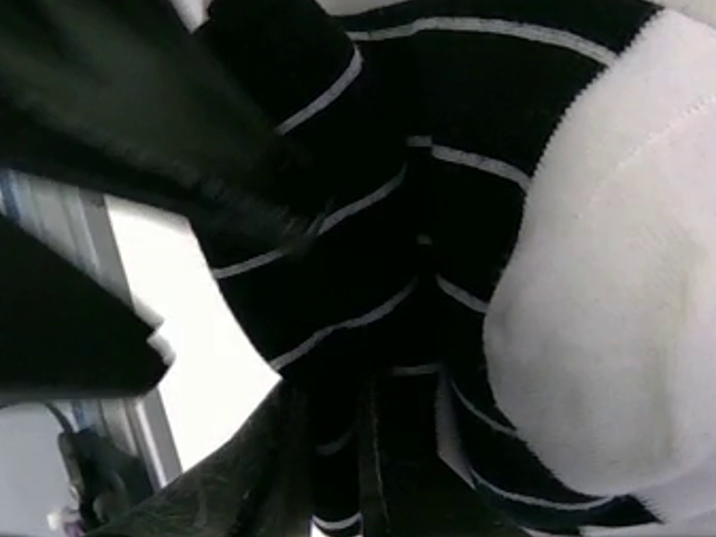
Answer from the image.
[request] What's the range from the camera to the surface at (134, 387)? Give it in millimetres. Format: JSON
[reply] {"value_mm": 123}
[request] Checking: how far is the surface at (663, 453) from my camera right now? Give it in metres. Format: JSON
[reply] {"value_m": 0.103}
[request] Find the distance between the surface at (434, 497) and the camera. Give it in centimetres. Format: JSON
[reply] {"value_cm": 8.9}
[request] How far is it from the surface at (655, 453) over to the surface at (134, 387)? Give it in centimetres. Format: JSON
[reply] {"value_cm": 7.3}
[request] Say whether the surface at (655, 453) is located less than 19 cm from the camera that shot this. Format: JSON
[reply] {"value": true}
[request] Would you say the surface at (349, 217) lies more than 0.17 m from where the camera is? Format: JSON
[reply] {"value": false}
